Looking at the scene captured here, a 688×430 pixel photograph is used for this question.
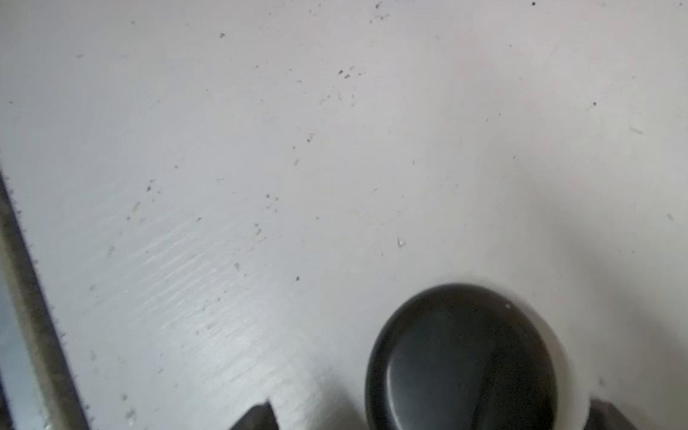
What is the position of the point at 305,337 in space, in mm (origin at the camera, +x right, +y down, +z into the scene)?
(-10, 35, 130)

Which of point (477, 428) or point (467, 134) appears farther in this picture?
point (467, 134)

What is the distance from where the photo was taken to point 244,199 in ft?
0.496

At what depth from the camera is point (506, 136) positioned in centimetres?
13.5

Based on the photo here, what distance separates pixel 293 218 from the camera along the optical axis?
14.4 cm

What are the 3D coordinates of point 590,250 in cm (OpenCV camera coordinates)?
(7.9, 1.1, 11.6)

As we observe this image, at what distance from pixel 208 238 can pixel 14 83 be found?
11.3 cm

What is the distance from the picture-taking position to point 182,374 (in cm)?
13.6

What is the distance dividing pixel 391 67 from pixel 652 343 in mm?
126

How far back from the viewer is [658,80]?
12.8 cm

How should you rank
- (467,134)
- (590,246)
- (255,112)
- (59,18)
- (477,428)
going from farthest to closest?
(59,18), (255,112), (467,134), (590,246), (477,428)

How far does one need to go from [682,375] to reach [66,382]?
0.600 feet

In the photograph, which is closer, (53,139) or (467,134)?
(467,134)

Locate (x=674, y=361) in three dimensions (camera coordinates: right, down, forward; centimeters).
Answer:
(9.5, 4.0, 10.0)

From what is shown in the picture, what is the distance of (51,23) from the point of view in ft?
0.670

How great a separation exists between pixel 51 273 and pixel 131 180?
0.036m

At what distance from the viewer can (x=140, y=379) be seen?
0.139 meters

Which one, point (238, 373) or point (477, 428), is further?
point (238, 373)

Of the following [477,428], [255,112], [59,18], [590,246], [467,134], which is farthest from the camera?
[59,18]

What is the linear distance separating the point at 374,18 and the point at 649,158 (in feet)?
0.389

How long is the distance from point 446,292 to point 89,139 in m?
0.147

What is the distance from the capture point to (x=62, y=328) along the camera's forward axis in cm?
15.1

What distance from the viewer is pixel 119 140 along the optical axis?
173 millimetres
